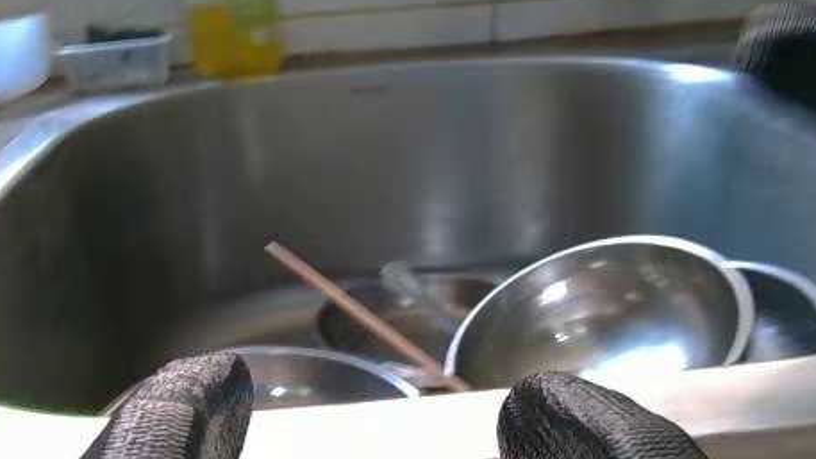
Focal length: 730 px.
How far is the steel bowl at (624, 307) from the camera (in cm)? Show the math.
Actual size ≈ 14.5 cm
Edge pixels: (457, 331), (749, 290)
Size in pixels = sqrt((749 - 457)^2 + (331 - 290)^2) = 295 px
Distance from the camera = focal length * actual size / size in pixels = 730 * 14.5 / 295 = 35.9 cm
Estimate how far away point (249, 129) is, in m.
0.560
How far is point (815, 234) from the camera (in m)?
0.406
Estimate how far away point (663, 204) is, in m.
0.519
